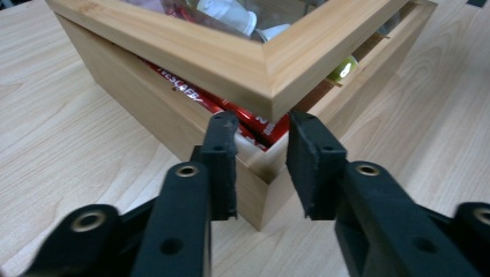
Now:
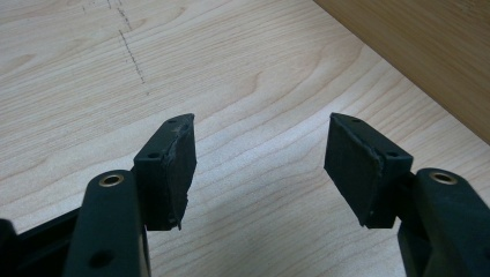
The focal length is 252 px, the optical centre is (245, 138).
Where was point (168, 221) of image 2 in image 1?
on the gripper
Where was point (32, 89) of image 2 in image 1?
out of view
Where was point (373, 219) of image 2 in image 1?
on the gripper
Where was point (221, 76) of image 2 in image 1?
[21, 215]
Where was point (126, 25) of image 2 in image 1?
out of view
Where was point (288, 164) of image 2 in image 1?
out of view
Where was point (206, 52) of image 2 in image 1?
[9, 190]
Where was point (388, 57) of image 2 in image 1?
[176, 153]
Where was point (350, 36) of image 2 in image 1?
[150, 136]
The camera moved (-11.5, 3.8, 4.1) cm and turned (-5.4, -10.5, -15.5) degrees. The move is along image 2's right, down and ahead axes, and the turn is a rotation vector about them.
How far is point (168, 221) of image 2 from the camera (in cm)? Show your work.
Match in image 1: it moves with the camera, so can't triangulate
Estimated depth: about 7.9 cm
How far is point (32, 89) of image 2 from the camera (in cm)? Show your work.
Match in image 1: out of view, so can't triangulate
Estimated depth: about 16.1 cm
